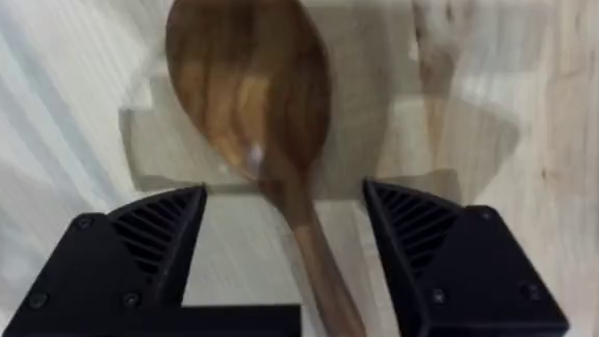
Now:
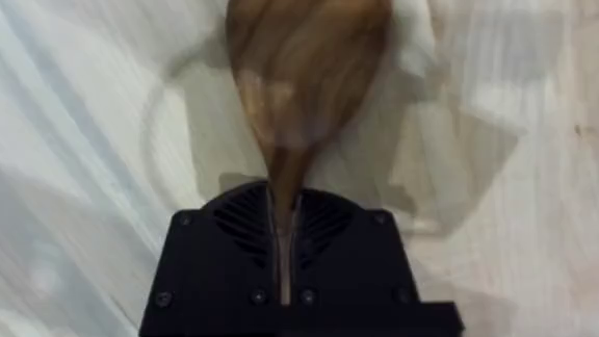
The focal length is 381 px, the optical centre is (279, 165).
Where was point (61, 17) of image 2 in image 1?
[52, 25]
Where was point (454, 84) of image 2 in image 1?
[435, 124]
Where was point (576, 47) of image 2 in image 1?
[549, 100]
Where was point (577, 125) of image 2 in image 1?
[544, 170]
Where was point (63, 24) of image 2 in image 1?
[54, 32]
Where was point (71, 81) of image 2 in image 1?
[57, 89]
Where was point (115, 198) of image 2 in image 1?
[95, 204]
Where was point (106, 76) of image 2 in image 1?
[94, 87]
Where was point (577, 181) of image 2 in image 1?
[539, 220]
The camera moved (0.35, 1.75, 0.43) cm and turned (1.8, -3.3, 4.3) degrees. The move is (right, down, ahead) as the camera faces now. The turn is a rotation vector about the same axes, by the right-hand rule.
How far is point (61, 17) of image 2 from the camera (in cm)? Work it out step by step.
Same point in image 1: (52, 25)
Lens distortion: small
With the camera's turn undone = (52, 25) rotated by (-1.8, 3.3, -4.3) degrees = (74, 58)
Disparity in y = 58 - 17 = 41 px
Pixels from centre = 58 - 165 = -107 px
Depth = (focal length * move down - pixels from centre * move ahead) / disparity = (381 * 1.75 - (-107) * 0.43) / 41 = (666.75 - (-46.01)) / 41 = 712.76 / 41 = 17.4 cm
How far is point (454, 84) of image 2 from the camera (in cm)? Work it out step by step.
Same point in image 1: (435, 124)
Lens distortion: small
With the camera's turn undone = (435, 124) rotated by (-1.8, 3.3, -4.3) degrees = (457, 123)
Disparity in y = 123 - 84 = 39 px
Pixels from centre = 123 - 165 = -42 px
Depth = (focal length * move down - pixels from centre * move ahead) / disparity = (381 * 1.75 - (-42) * 0.43) / 39 = (666.75 - (-18.06)) / 39 = 684.81 / 39 = 17.6 cm
